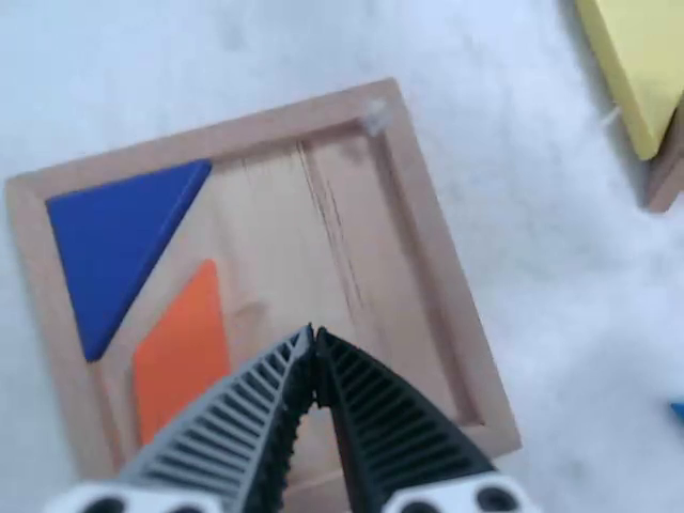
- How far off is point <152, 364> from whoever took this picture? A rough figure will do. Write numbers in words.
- thirteen centimetres
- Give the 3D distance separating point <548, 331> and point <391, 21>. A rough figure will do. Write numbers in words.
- ten centimetres
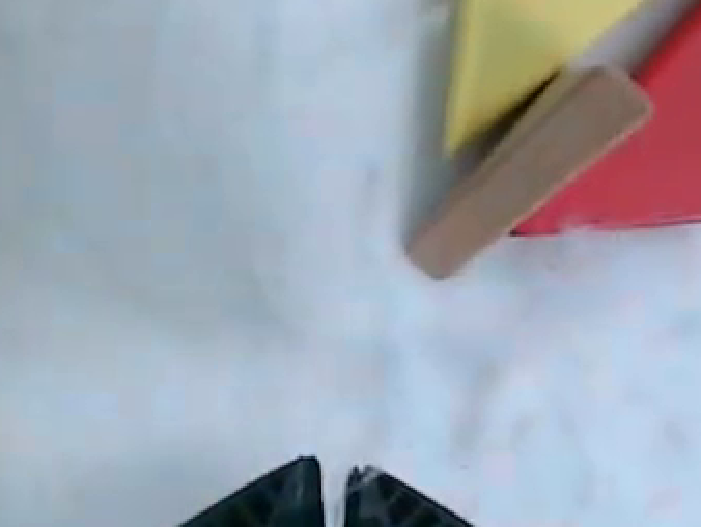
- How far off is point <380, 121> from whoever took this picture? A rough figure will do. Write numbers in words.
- fourteen centimetres
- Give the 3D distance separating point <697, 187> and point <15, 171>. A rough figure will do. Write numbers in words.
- ten centimetres
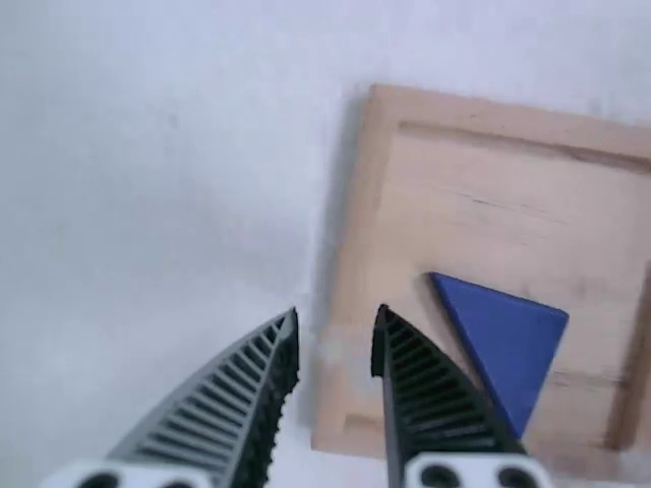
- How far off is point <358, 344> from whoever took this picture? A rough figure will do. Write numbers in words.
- fifteen centimetres
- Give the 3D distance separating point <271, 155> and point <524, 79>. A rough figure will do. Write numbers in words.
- eight centimetres
